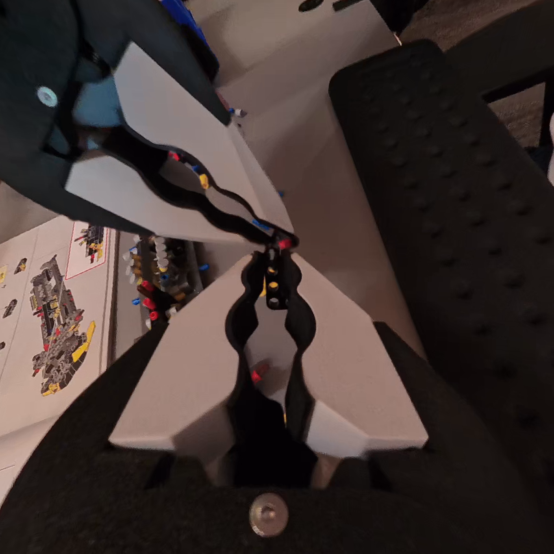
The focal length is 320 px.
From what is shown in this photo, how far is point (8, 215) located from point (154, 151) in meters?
0.41

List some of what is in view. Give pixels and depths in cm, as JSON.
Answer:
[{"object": "open instruction booklet", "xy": [19, 325], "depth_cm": 30.5}, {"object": "black holed lego beam", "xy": [274, 286], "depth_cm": 13.6}]

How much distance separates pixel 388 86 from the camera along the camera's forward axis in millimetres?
283

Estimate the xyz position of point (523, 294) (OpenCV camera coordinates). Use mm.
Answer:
(126, 10, 163)

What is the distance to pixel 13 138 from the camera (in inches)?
4.71

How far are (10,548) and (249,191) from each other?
0.13 meters

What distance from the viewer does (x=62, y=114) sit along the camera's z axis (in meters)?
0.12

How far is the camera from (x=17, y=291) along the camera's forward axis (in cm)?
33.5

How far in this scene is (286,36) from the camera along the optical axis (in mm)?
429

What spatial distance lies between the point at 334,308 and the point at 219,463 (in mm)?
120

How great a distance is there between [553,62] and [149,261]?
37.9cm

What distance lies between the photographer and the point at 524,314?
0.519 ft

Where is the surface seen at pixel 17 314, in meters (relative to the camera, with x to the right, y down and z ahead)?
(-0.261, 0.039, 0.314)

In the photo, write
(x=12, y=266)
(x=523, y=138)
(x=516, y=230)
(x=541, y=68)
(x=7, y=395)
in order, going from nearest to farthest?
(x=516, y=230), (x=7, y=395), (x=541, y=68), (x=12, y=266), (x=523, y=138)

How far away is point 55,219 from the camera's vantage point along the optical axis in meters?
0.38

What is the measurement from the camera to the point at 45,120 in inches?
4.64

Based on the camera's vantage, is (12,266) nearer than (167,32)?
No

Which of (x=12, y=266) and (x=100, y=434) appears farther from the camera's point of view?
(x=12, y=266)
